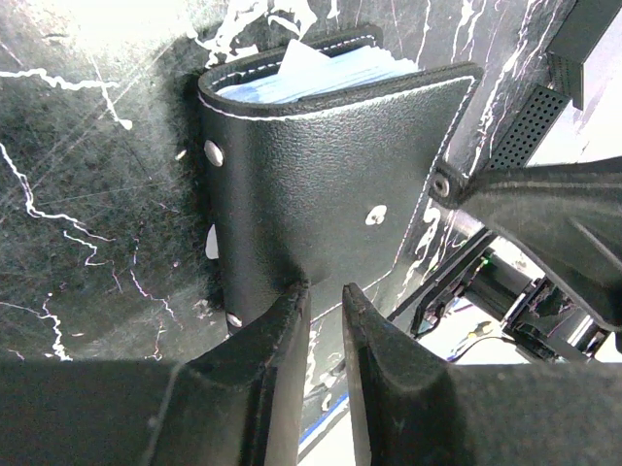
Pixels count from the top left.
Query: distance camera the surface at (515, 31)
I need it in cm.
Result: 21.8
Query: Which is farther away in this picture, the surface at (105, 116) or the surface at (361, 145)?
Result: surface at (361, 145)
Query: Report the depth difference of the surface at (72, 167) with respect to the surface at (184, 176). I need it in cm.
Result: -2.3
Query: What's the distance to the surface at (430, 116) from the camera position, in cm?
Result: 12.1
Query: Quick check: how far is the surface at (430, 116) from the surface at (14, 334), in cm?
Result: 12.5
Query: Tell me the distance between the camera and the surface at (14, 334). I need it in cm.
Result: 10.8
